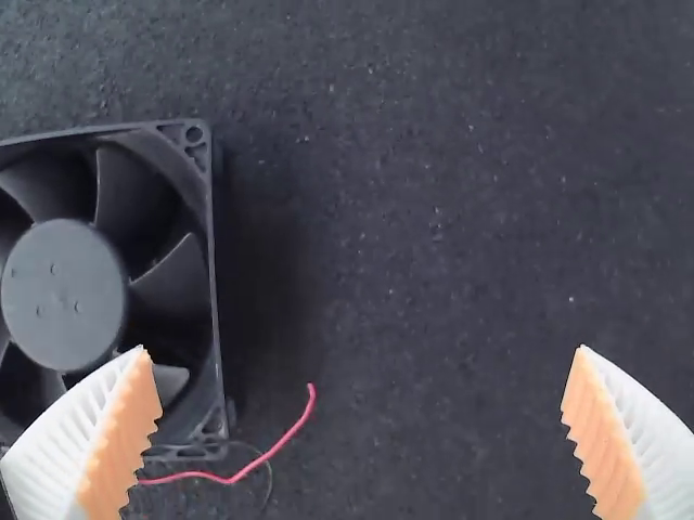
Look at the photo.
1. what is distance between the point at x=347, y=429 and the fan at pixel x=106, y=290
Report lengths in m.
0.087 metres.
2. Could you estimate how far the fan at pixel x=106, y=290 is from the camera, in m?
0.149 metres.
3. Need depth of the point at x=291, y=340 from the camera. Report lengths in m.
0.185 metres.
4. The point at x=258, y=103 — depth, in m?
0.184 metres.
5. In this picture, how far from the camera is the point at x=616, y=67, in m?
0.201 metres.
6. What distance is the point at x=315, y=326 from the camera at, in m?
0.186 metres.
